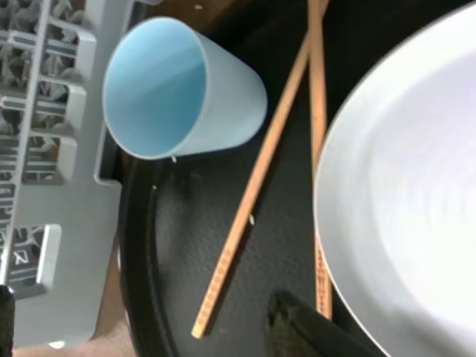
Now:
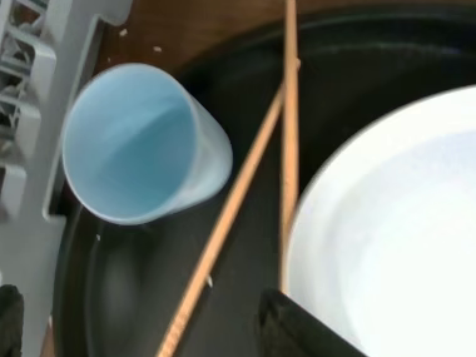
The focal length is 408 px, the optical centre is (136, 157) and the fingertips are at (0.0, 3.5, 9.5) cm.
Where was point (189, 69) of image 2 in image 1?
[220, 21]
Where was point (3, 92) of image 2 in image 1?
[62, 74]
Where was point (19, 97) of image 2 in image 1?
[70, 78]
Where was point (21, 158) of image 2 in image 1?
[72, 130]
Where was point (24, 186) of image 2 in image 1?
[75, 153]
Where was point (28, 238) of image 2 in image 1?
[84, 198]
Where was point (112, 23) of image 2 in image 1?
[149, 2]
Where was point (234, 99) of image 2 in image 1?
[268, 47]
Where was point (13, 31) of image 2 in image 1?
[56, 23]
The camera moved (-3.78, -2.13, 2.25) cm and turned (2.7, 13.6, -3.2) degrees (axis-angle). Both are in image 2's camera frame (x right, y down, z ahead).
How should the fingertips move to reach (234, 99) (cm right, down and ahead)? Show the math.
Same point in image 1: (268, 47)
Lens distortion: small
With the camera's turn undone = (268, 47) rotated by (-2.7, -13.6, 3.2) degrees = (171, 77)
Parallax in x = 171 - 234 = -63 px
Pixels from centre = 171 - 136 = 35 px
Depth = (focal length × move right - pixels from centre × move ahead) / parallax = (408 × (-3.78) - 35 × 2.25) / (-63) = (-1542.24 - 78.75) / (-63) = -1620.99 / (-63) = 25.7 cm
Right of the camera = (x - centre x) × depth / focal length = (234 - 136) × 25.7 / 408 = 6.2 cm
Down from the camera = (y - centre y) × depth / focal length = (99 - 157) × 25.7 / 408 = -3.7 cm
From the fingertips = (right, down, depth) - fingertips = (6.2, -3.7, 25.7) - (0.0, 3.5, 9.5) = (6.2, -7.2, 16.2) cm
Between the fingers? no
